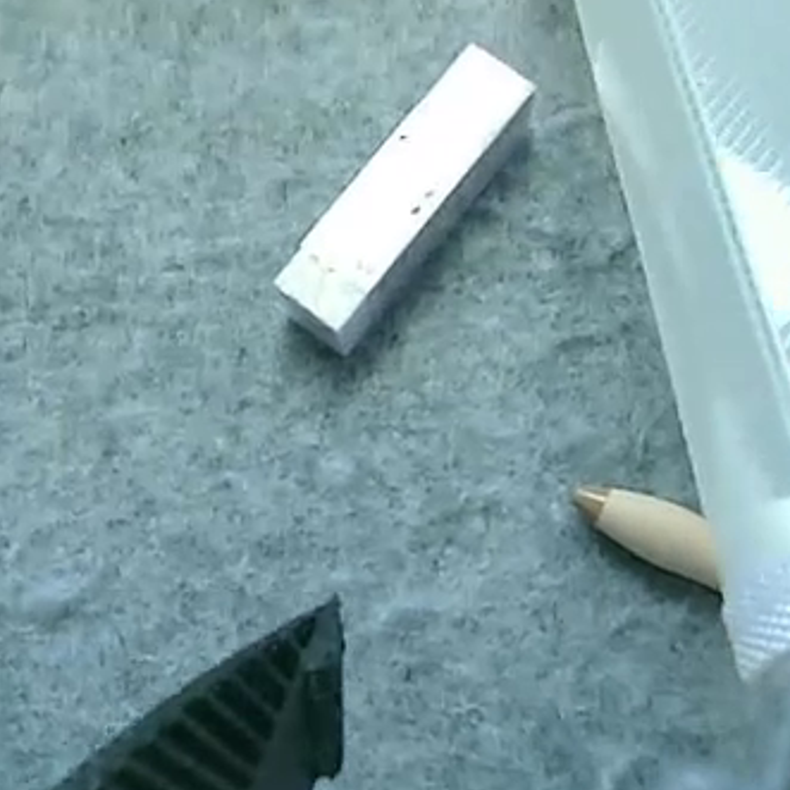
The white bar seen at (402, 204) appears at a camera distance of 7.6 inches.
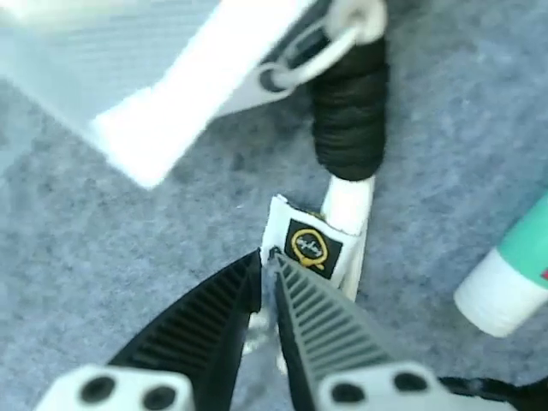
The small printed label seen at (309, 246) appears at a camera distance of 4.6 inches.
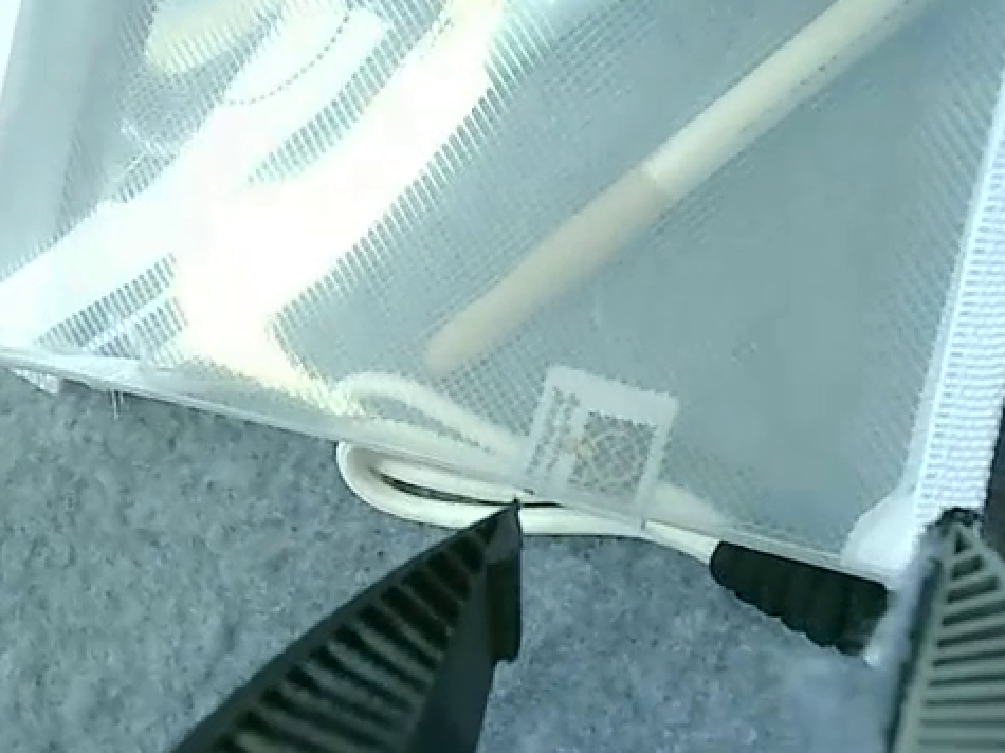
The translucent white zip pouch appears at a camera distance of 7.4 inches.
